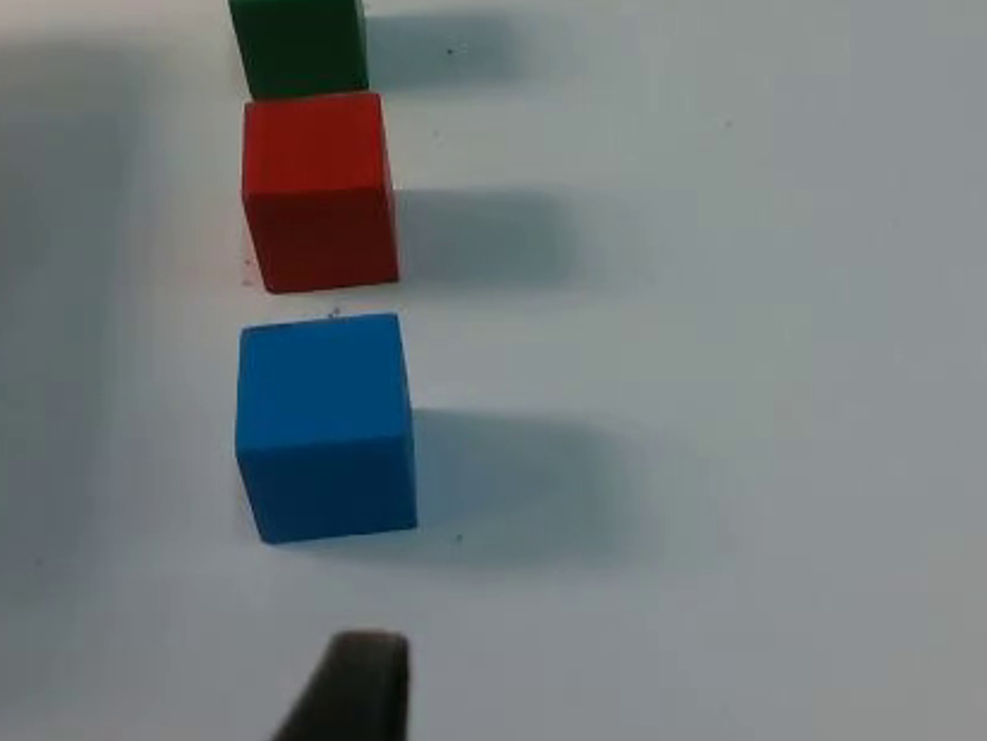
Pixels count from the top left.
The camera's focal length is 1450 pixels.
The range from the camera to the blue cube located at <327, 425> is 0.414 metres.
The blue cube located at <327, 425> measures 0.049 metres across.
